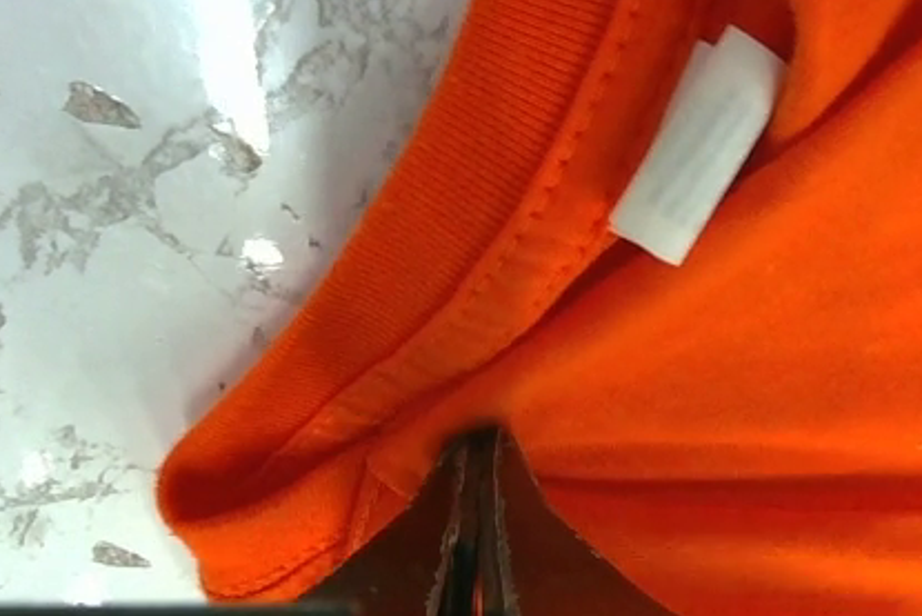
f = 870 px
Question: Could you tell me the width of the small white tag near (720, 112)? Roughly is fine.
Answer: approx. 1 cm

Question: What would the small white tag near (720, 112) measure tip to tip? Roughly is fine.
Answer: approx. 3 cm

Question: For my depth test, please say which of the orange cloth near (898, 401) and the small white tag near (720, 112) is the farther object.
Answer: the orange cloth

